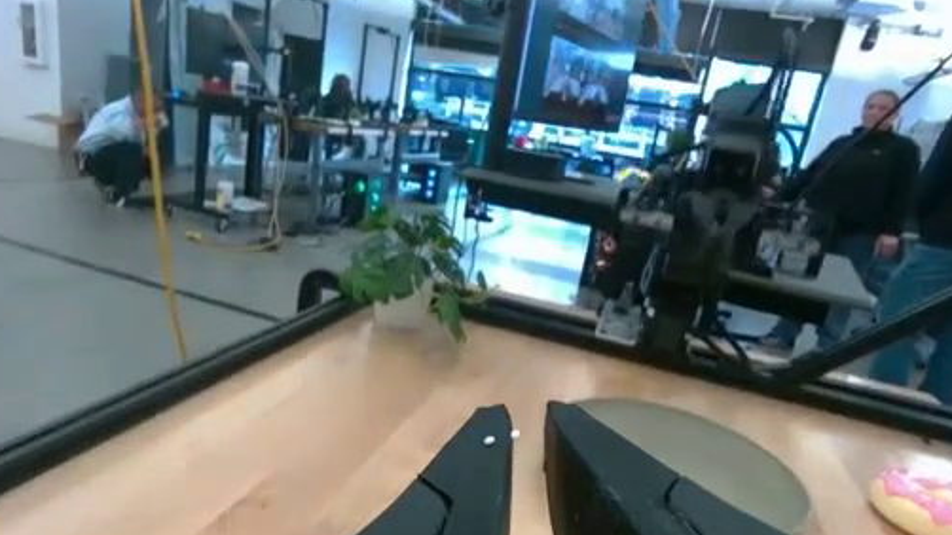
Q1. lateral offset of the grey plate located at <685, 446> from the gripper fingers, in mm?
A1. 174 right

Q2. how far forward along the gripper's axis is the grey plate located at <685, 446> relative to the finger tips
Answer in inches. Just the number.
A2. 14

